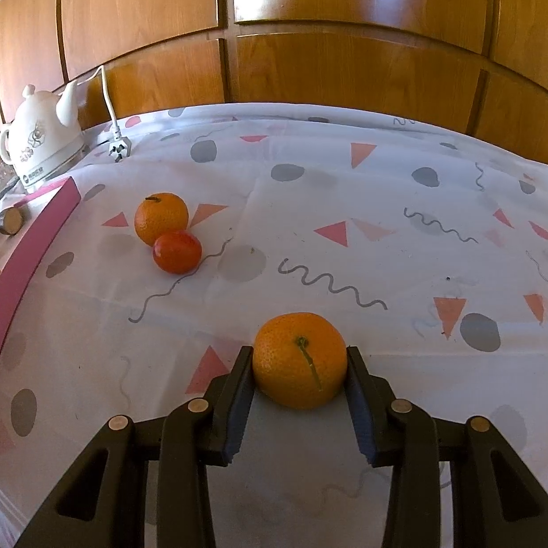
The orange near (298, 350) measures 3.7 cm across.
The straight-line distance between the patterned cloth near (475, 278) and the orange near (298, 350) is 14.4 cm.
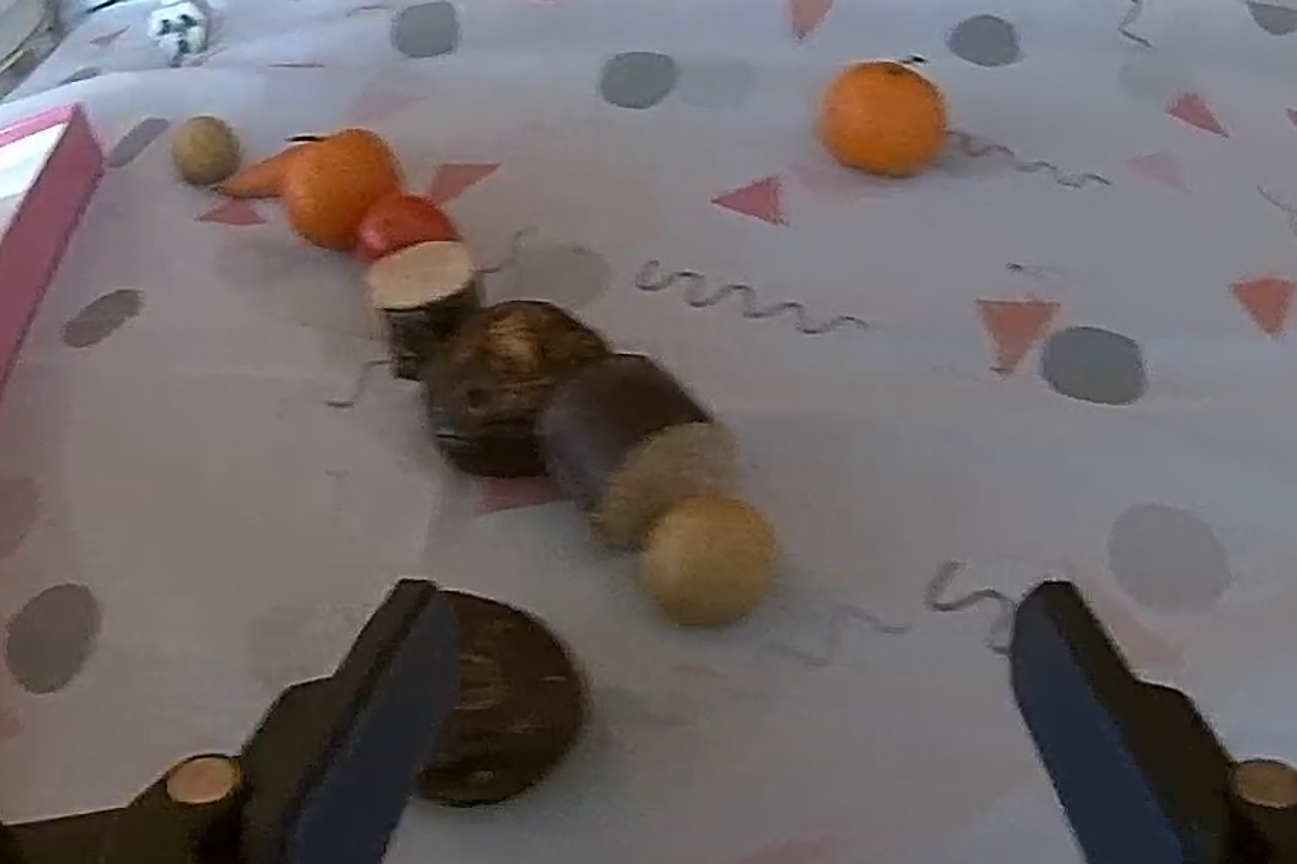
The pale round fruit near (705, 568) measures 2.8 cm across.
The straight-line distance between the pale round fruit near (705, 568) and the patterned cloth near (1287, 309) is 19.9 cm.
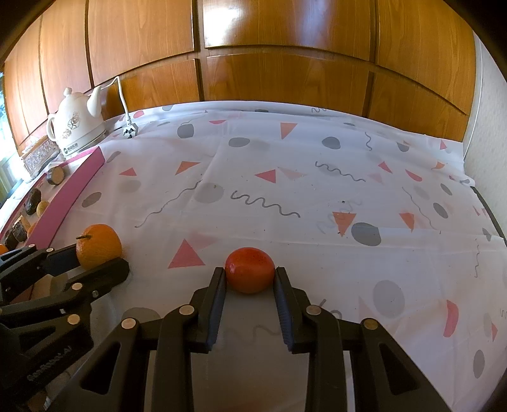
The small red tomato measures 2.9 cm across.
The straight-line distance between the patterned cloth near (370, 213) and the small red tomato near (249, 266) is 13.7 cm.
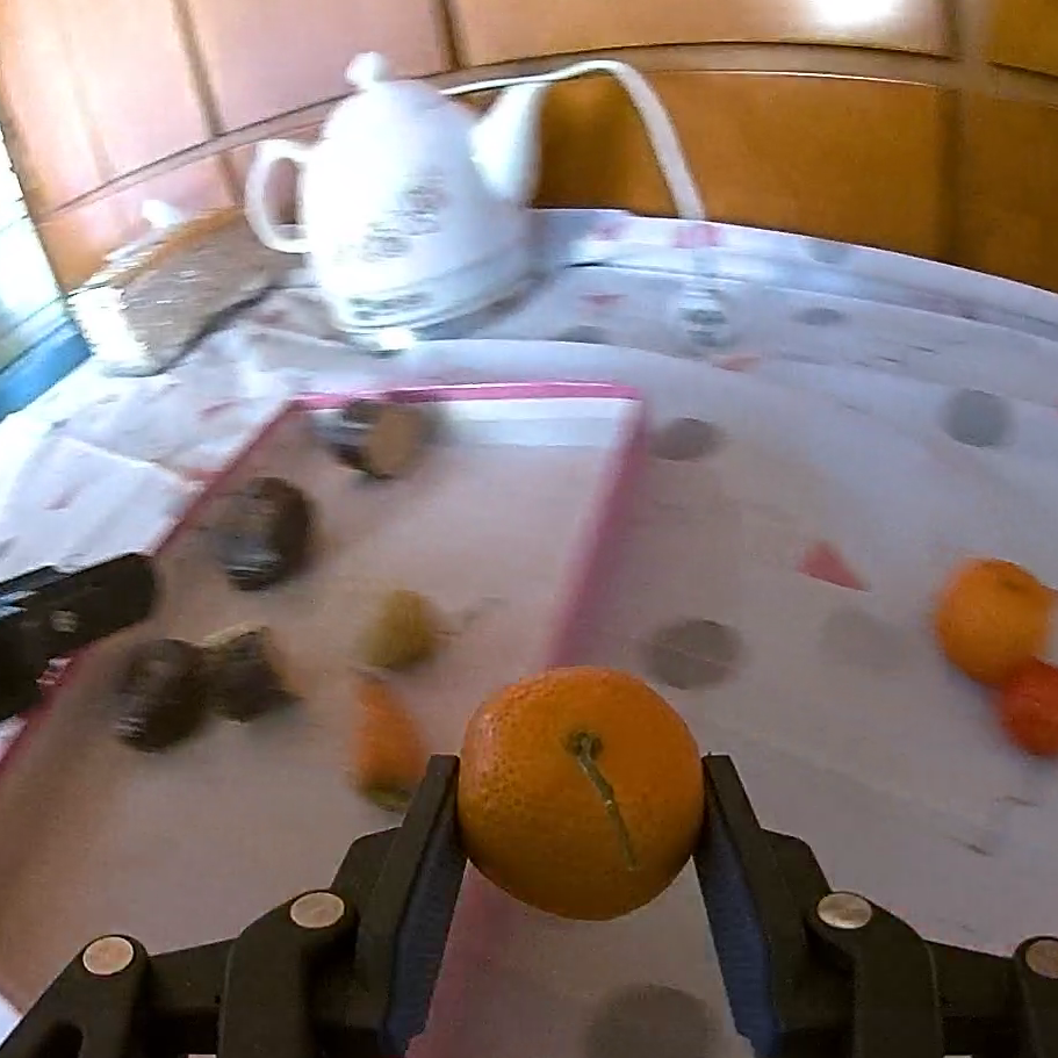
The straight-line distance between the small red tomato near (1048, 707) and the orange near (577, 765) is 15.6 cm.
